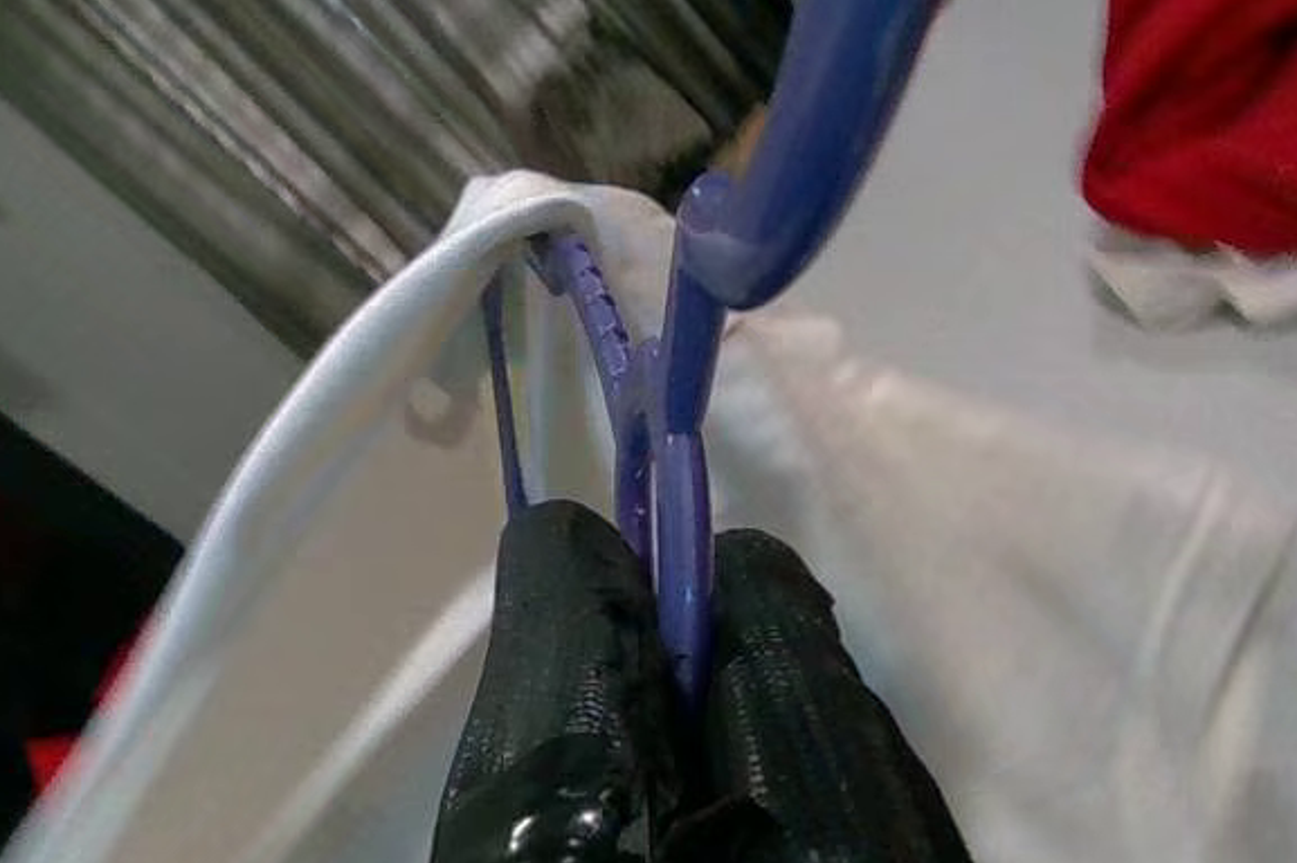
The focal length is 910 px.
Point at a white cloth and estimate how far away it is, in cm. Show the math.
Position in the image: (1172, 284)
Opposite edges: (1189, 327), (1201, 252)
Size in pixels = sqrt((1201 - 1189)**2 + (327 - 252)**2) = 76 px
Real size ~ 2.4 cm
Depth = focal length * real size / size in pixels = 910 * 2.4 / 76 = 28.7 cm
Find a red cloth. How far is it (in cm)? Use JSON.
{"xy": [1196, 153], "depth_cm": 28.9}
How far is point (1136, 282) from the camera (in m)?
0.302
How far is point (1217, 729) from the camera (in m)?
0.207
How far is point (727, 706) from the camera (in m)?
0.069
